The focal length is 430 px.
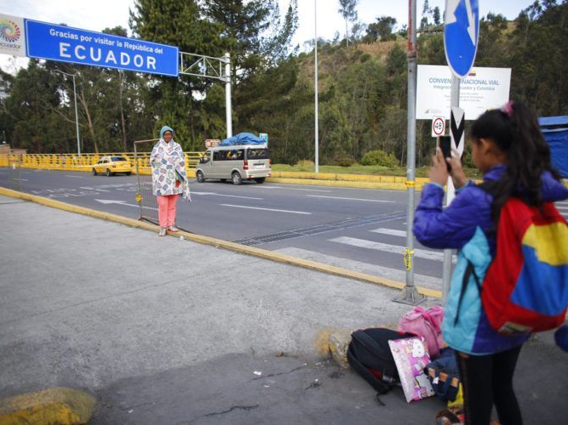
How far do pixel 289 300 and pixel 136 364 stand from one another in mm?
1654

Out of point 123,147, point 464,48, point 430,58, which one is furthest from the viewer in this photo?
point 123,147

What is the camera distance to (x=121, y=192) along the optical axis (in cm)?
1854

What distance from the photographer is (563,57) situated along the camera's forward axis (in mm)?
32345

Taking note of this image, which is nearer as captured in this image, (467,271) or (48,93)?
(467,271)

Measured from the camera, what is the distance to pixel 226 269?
18.3 feet

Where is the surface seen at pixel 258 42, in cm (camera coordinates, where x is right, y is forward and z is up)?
(-213, 3616, 1428)

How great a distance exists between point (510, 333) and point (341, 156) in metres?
39.4

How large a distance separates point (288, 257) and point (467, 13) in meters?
3.71

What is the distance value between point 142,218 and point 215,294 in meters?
5.33

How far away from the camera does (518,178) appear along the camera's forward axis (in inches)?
63.5

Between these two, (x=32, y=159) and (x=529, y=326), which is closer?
(x=529, y=326)

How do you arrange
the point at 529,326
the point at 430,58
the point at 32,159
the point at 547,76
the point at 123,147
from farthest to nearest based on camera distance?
the point at 123,147, the point at 32,159, the point at 430,58, the point at 547,76, the point at 529,326

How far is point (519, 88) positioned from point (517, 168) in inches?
1505

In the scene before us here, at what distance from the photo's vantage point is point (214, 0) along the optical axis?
34.2 meters

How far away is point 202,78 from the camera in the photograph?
3444cm

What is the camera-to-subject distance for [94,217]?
33.0 ft

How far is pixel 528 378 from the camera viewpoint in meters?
2.99

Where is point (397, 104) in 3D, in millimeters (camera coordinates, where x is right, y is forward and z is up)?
(12802, 48627, 12171)

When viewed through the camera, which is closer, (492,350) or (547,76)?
(492,350)

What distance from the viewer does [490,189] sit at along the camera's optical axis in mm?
1663

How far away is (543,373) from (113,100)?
6165 centimetres

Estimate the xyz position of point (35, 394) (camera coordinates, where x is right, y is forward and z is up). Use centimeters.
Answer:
(-153, 269, -113)
